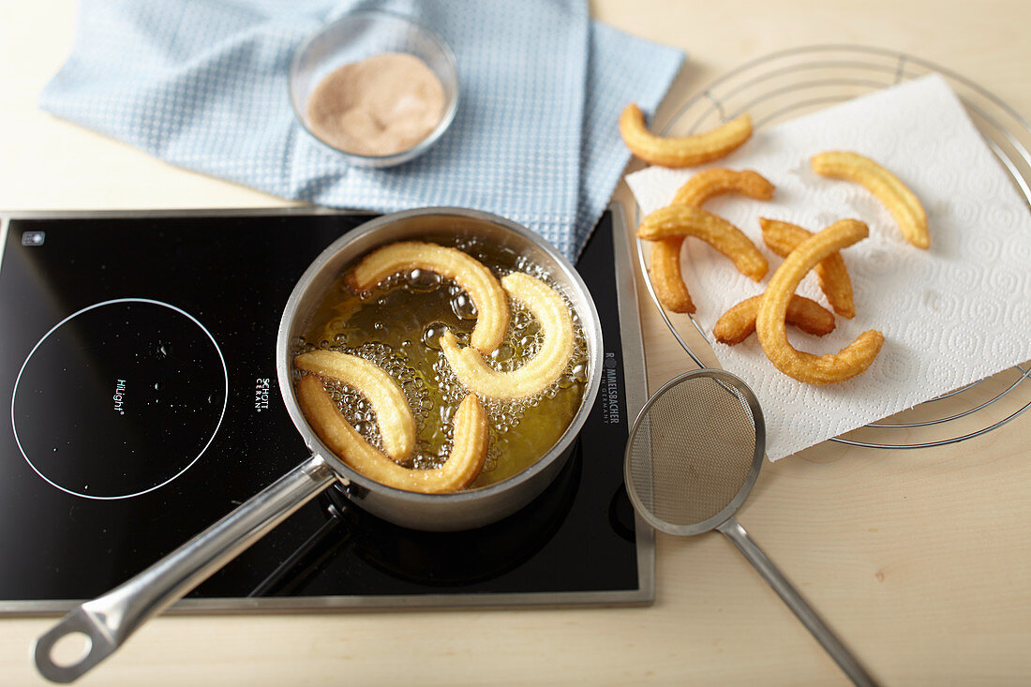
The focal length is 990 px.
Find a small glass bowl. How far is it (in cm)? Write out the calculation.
Pixel: (367, 45)
Opposite edges: (295, 58), (455, 81)
Size in the image = sqrt((455 - 295)^2 + (81 - 58)^2) = 162 px
Real size: about 13.5 cm
Depth = focal length * real size / size in the image = 990 * 13.5 / 162 = 82.5 cm
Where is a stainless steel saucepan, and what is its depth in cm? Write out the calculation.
Pixel: (322, 463)
Opposite edges: (51, 678), (562, 257)
Size in the image = sqrt((562 - 51)^2 + (678 - 257)^2) = 662 px
Real size: about 38.5 cm
Depth = focal length * real size / size in the image = 990 * 38.5 / 662 = 57.6 cm
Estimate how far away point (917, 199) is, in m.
0.748
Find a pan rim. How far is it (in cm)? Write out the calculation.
Pixel: (455, 496)
Opposite edges: (278, 357), (600, 357)
Size in the image = 600 - 278 = 322 px
Real size: about 19.4 cm
Depth = focal length * real size / size in the image = 990 * 19.4 / 322 = 59.6 cm
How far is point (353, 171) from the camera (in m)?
0.780
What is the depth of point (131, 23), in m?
0.822
